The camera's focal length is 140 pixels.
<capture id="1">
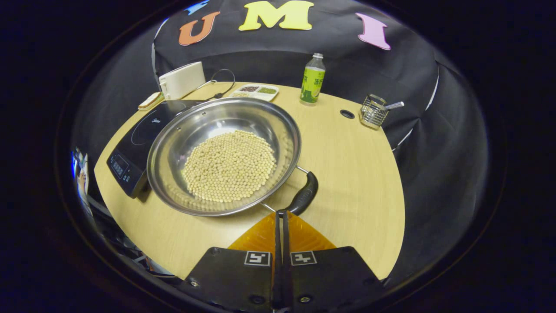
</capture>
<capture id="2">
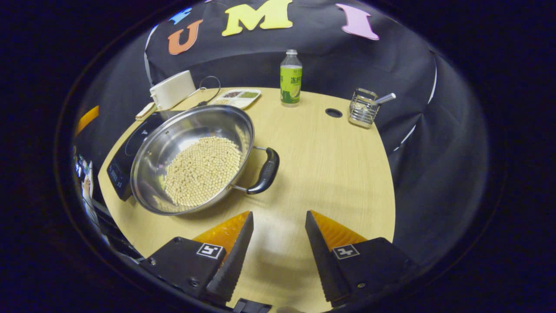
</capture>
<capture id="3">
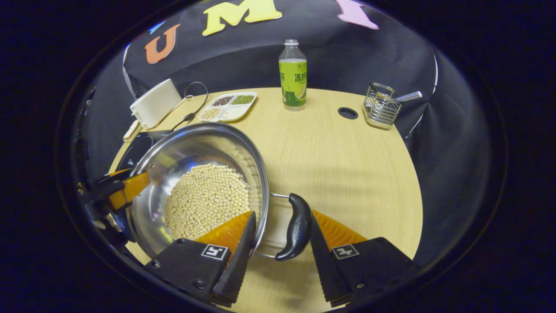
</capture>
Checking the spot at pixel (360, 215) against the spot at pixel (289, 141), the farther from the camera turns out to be the spot at pixel (289, 141).
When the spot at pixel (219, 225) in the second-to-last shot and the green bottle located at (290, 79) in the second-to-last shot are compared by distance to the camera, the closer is the spot at pixel (219, 225) in the second-to-last shot.
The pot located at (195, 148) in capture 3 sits 23.3 centimeters from the camera.
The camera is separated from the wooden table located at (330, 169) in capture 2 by 26.9 centimeters.
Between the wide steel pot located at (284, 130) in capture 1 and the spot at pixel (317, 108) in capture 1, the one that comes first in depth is the wide steel pot located at (284, 130) in capture 1.
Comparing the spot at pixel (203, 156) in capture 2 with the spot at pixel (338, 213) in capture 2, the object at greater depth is the spot at pixel (203, 156) in capture 2.
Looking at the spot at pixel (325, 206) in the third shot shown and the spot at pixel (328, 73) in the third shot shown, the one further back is the spot at pixel (328, 73) in the third shot shown.
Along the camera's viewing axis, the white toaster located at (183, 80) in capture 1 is 40.4 centimeters out.
